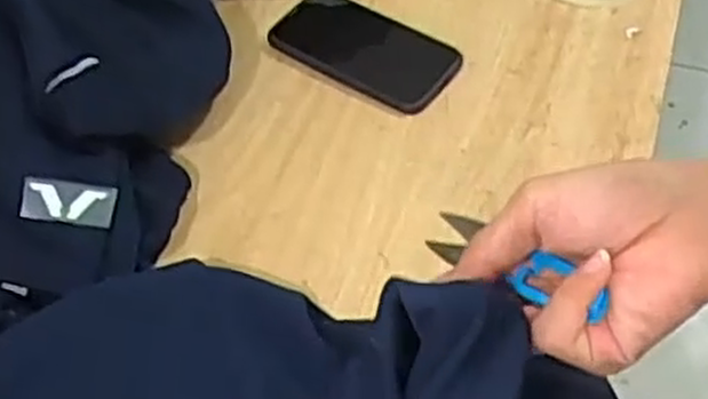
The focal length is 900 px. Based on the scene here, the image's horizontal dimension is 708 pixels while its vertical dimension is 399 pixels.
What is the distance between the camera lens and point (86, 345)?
55.6 centimetres

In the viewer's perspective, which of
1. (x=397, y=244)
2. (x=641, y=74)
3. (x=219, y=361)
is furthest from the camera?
(x=641, y=74)

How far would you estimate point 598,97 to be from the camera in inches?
27.12

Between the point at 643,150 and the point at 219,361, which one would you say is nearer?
the point at 219,361

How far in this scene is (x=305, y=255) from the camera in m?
0.627

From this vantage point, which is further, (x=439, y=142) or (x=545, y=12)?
(x=545, y=12)

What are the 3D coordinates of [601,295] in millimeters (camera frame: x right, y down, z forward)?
(108, 42, 392)

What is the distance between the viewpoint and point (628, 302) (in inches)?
14.97

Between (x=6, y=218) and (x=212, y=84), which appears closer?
(x=6, y=218)

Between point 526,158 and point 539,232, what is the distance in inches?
10.75

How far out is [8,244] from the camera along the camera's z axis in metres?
0.585

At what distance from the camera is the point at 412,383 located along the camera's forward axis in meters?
0.377

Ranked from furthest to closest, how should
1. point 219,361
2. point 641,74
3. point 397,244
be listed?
1. point 641,74
2. point 397,244
3. point 219,361

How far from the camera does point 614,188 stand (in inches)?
15.30

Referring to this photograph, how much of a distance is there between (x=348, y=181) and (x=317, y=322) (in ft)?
0.434

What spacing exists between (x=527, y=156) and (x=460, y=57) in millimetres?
112

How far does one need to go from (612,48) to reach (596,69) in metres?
0.029

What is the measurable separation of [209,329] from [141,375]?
1.90 inches

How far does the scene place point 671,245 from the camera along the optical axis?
0.375m

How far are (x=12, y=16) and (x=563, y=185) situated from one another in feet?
1.340

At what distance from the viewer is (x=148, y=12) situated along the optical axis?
65.3 cm

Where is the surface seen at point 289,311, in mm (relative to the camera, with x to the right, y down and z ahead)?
(-40, 70, 578)

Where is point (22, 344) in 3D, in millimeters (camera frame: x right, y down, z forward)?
(-194, 85, 550)
